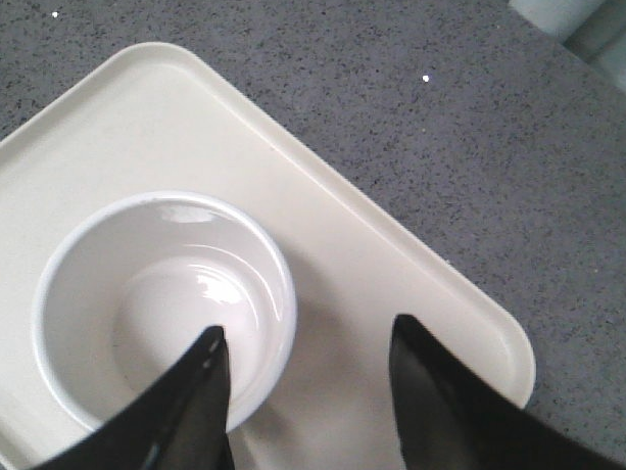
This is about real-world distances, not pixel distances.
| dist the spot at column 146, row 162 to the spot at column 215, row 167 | 40 mm. |
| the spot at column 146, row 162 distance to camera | 293 mm. |
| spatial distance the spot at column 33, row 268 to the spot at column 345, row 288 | 169 mm. |
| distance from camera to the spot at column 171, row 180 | 293 mm. |
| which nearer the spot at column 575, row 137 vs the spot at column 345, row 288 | The spot at column 345, row 288. |
